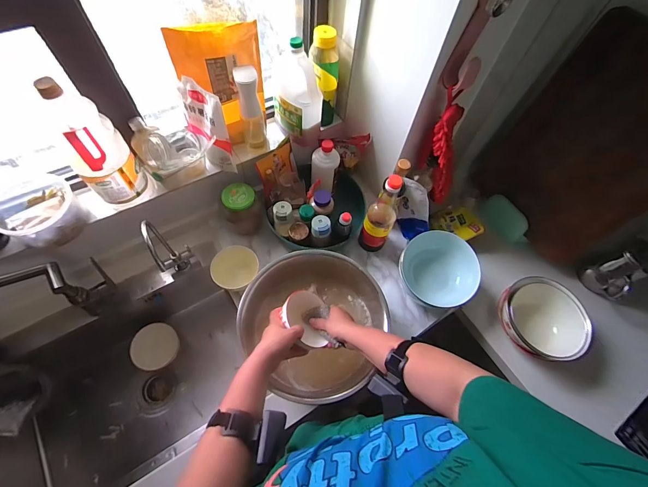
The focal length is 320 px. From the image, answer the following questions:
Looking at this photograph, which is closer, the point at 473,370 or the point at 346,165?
the point at 473,370

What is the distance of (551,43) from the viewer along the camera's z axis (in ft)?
2.42

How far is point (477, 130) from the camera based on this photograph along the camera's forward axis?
0.88 meters

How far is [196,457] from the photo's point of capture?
0.40 metres

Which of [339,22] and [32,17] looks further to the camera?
[339,22]

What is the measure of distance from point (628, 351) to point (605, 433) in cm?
23.4

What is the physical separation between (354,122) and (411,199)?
0.887 feet

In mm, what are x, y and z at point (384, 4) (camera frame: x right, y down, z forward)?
(124, -492, 657)

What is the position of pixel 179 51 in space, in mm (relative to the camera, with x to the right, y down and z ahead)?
(-290, -387, 642)

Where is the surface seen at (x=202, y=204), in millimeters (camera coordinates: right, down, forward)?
(-349, -112, 911)

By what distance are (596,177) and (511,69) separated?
1.280 ft

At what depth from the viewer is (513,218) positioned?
0.96 meters

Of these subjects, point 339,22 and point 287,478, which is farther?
point 339,22

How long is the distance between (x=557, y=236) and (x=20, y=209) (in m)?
1.36

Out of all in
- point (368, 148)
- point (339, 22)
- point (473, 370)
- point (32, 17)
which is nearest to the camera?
point (473, 370)

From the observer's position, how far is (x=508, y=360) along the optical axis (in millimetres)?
813

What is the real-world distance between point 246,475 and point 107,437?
67.2cm

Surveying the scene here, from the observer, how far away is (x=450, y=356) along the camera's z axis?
1.609 ft

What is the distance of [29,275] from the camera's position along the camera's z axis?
72.0 cm

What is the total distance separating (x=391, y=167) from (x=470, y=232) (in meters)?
0.30

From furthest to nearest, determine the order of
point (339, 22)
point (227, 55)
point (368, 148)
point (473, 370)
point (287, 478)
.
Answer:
1. point (368, 148)
2. point (339, 22)
3. point (227, 55)
4. point (473, 370)
5. point (287, 478)

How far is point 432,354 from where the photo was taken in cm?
50.3

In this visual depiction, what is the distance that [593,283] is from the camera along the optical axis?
0.92 meters
